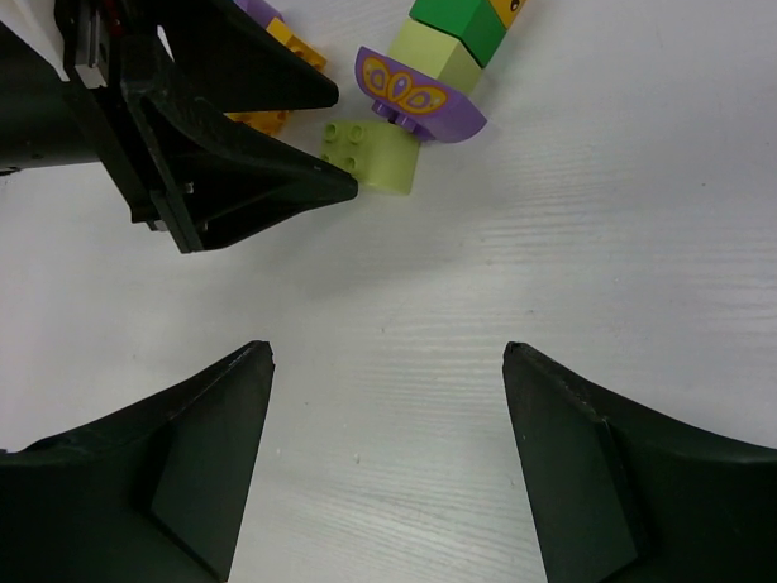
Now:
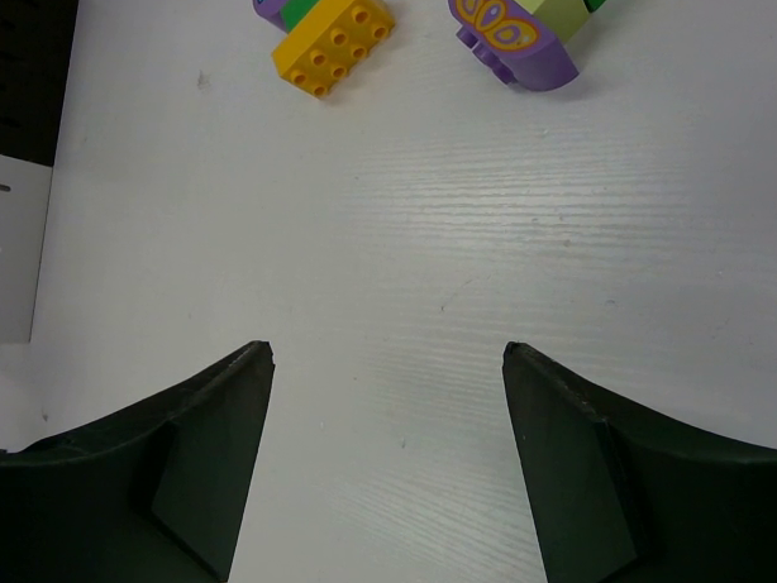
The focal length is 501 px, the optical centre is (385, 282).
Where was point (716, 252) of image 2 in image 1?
[610, 262]
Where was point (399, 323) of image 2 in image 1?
[344, 347]
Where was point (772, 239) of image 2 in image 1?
[651, 249]
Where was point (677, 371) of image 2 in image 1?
[589, 367]
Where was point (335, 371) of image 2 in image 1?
[287, 398]
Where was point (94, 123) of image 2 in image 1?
hidden
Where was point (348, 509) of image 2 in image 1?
[310, 530]
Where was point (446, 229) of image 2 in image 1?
[380, 257]
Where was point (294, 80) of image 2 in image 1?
hidden
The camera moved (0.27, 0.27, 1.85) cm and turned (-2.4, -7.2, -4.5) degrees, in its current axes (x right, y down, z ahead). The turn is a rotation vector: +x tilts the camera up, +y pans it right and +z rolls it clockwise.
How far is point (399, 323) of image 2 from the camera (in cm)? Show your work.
Same point in image 1: (344, 347)
Lens distortion: small
Corrected for the turn = (344, 347) rotated by (2.4, 7.2, 4.5) degrees = (403, 325)
Disparity in x = 403 - 399 = 4 px, too small to triangulate
Depth ≈ 24.9 cm
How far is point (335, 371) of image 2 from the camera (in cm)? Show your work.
Same point in image 1: (287, 398)
Lens distortion: small
Corrected for the turn = (287, 398) rotated by (2.4, 7.2, 4.5) degrees = (344, 369)
Disparity in x = 344 - 335 = 9 px, too small to triangulate
Depth ≈ 27.0 cm
